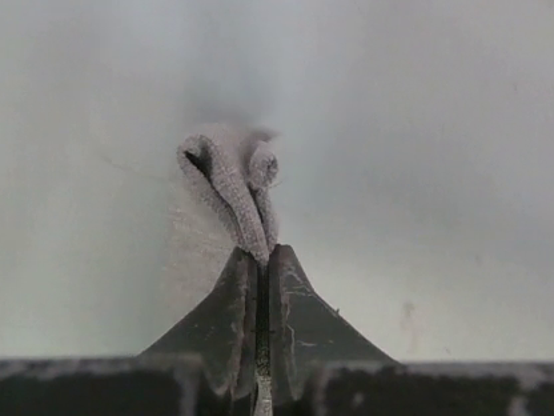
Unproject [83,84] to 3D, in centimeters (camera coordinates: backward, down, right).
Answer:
(-33.5, -7.3, -11.5)

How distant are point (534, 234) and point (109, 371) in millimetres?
489

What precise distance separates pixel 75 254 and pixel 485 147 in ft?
1.010

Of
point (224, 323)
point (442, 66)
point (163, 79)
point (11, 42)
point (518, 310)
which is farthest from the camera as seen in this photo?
point (518, 310)

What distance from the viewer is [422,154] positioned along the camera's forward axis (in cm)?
42.2

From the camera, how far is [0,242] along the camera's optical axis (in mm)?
334

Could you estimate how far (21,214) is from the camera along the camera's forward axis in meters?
0.336

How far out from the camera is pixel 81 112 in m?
0.337

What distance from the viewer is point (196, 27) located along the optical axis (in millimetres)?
351

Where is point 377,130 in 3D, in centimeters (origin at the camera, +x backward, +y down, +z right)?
(-40.6, -5.6, 7.1)

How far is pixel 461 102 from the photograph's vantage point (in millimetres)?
426

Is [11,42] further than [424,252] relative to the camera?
No

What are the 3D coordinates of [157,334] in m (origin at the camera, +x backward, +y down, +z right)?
(-0.377, 0.082, -0.078)

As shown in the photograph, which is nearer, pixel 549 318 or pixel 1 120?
pixel 1 120

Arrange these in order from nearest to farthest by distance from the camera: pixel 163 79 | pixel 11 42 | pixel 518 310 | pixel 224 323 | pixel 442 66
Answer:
pixel 224 323, pixel 11 42, pixel 163 79, pixel 442 66, pixel 518 310

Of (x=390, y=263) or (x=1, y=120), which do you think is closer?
(x=1, y=120)

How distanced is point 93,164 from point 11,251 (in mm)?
70

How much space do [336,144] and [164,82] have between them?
12.5 centimetres

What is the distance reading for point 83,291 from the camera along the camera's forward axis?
1.168 feet

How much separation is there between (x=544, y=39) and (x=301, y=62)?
0.206 m

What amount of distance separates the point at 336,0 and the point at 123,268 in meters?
0.224

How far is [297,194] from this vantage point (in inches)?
15.51

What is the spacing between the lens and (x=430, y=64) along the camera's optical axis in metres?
0.412
